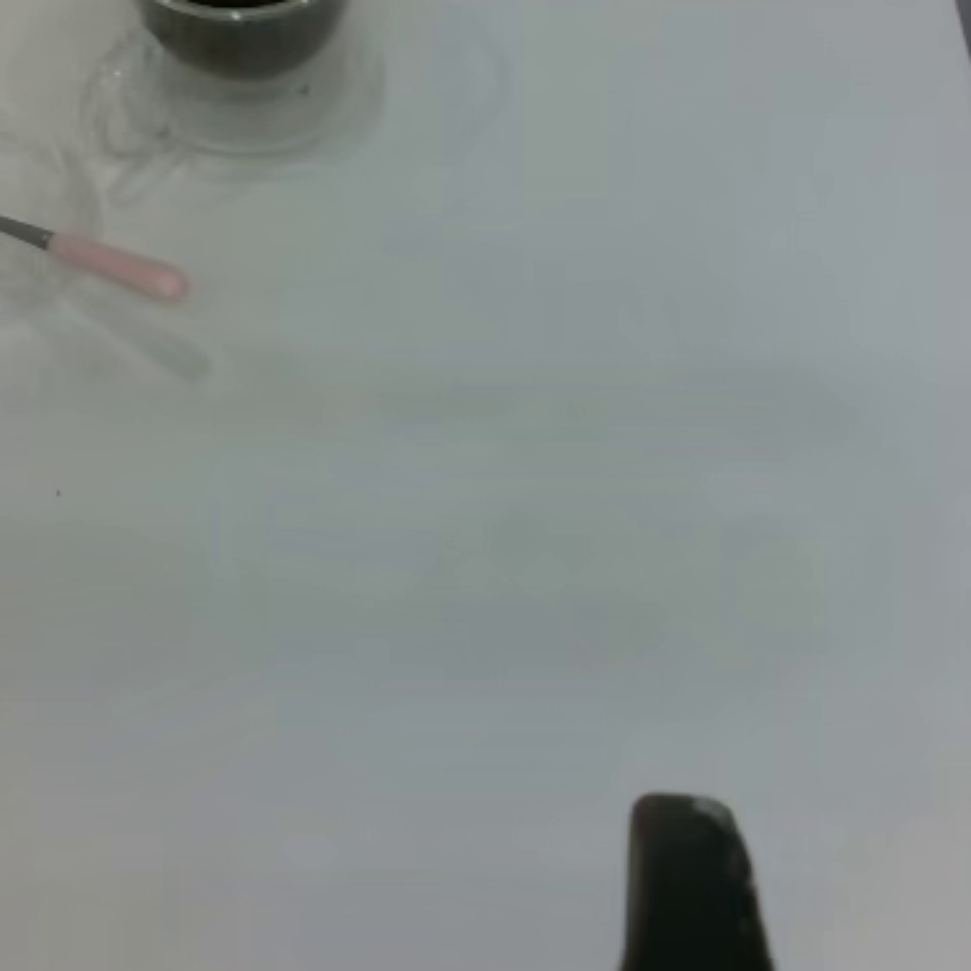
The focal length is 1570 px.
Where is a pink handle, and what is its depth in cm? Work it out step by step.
Location: (140, 275)
Endpoints: (49, 243), (186, 289)
Apparent span = sqrt((186 - 49)**2 + (289 - 243)**2) = 145 px
True span ~ 5.1 cm
Depth = focal length * true span / apparent span = 1570 * 5.1 / 145 = 55.2 cm
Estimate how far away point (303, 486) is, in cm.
50.6
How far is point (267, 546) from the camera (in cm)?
49.5
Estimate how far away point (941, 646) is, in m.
0.490
